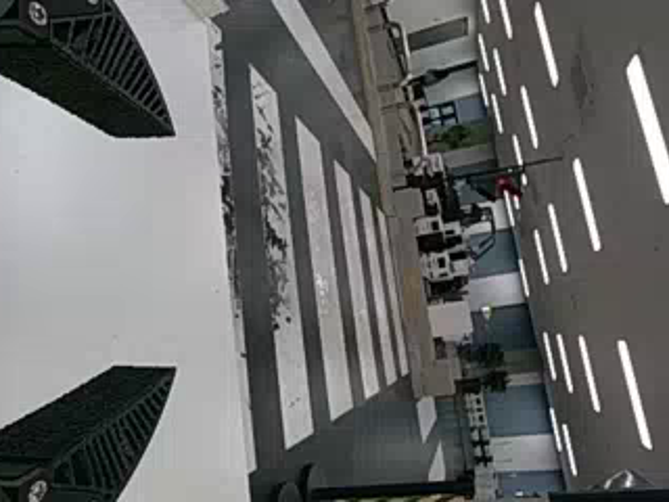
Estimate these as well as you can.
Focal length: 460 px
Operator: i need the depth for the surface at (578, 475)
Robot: ~10.40 metres
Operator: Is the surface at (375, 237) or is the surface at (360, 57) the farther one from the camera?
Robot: the surface at (360, 57)
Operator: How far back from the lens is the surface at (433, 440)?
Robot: ~7.38 metres
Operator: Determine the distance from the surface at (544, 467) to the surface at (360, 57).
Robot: ~12.50 metres
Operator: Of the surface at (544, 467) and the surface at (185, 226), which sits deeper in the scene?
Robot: the surface at (544, 467)
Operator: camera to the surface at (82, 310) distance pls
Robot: ~0.39 metres
